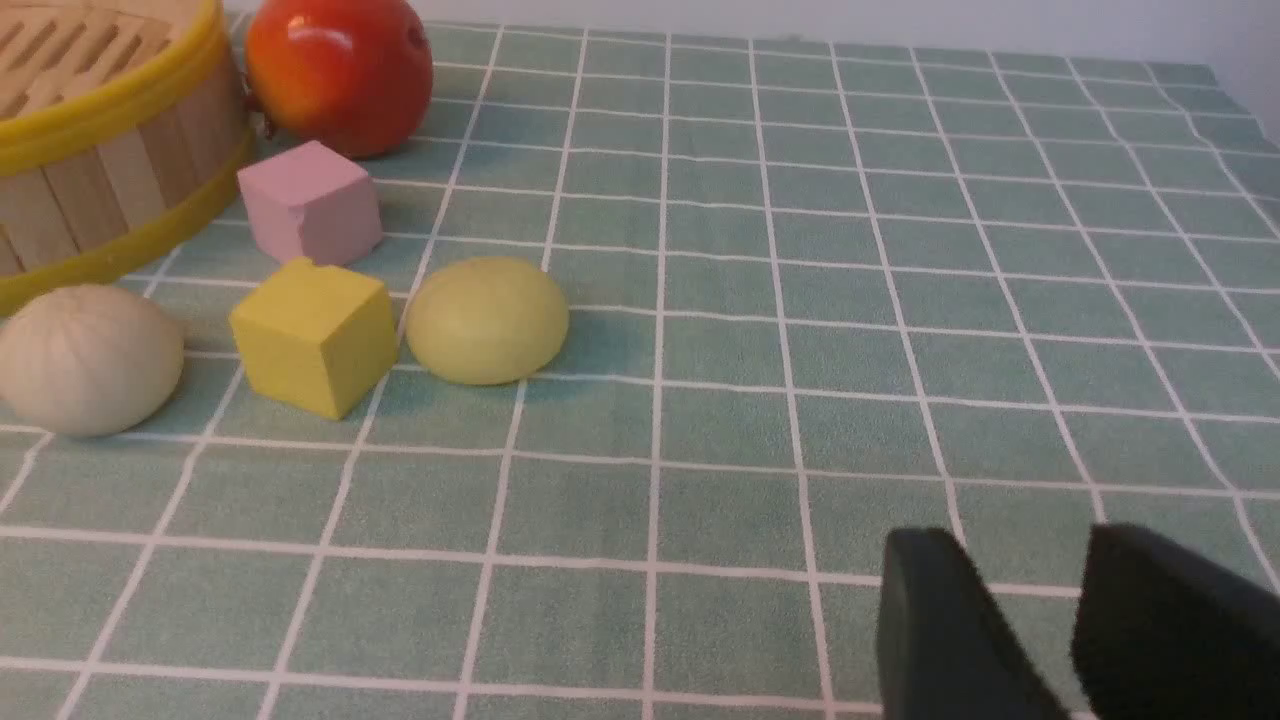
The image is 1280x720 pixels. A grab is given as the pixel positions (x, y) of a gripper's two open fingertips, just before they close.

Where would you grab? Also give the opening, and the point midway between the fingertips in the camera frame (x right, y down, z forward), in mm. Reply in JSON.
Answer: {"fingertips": [[251, 429], [396, 304]], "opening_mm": 74, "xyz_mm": [-114, -5, 314]}

